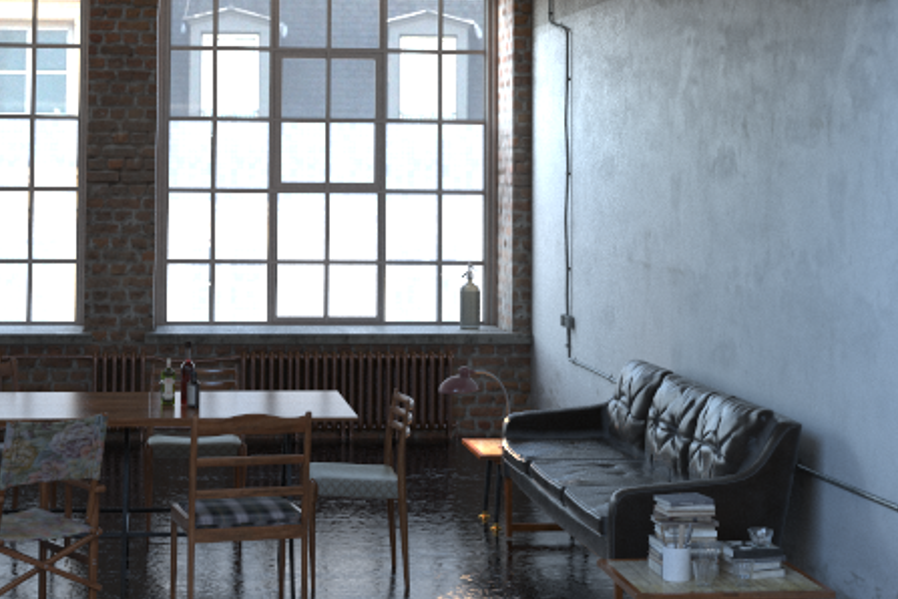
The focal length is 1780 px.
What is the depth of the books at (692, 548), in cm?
749.9
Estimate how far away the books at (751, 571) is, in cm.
746.0
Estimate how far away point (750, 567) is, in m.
7.455
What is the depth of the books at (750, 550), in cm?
746.6
